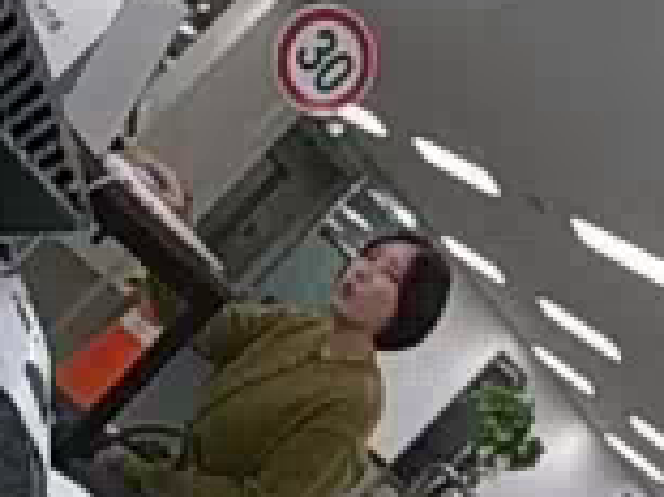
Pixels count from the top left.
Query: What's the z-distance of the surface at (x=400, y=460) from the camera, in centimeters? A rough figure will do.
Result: 789
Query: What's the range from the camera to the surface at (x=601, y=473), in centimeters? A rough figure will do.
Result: 818
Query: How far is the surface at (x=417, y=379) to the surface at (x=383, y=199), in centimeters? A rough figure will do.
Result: 167
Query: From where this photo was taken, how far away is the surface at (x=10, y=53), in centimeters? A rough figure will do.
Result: 17
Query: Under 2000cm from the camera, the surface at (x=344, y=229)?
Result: Yep
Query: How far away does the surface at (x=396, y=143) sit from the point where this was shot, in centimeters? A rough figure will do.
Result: 822
